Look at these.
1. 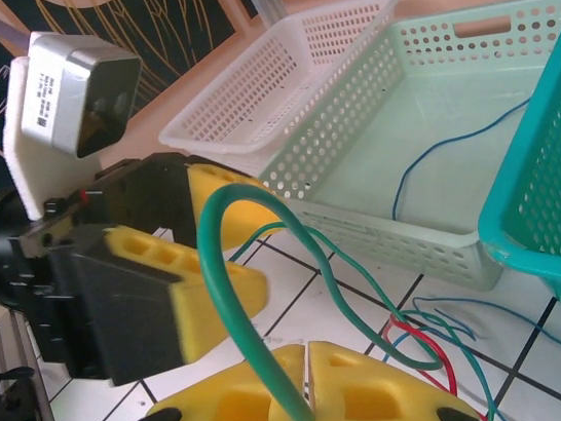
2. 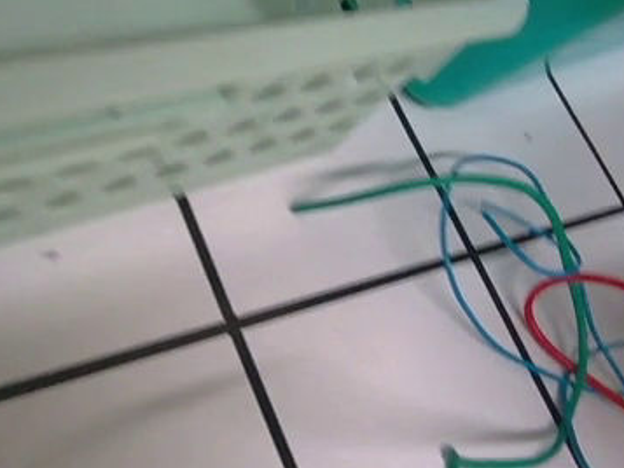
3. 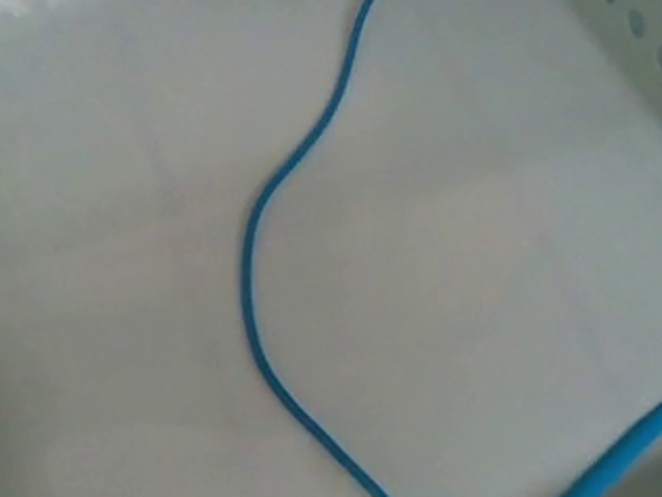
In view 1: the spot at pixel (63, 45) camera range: 15.6 cm
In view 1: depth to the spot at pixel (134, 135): 75.4 cm
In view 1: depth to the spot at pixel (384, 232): 30.7 cm
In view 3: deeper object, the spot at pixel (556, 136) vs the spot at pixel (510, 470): the spot at pixel (556, 136)
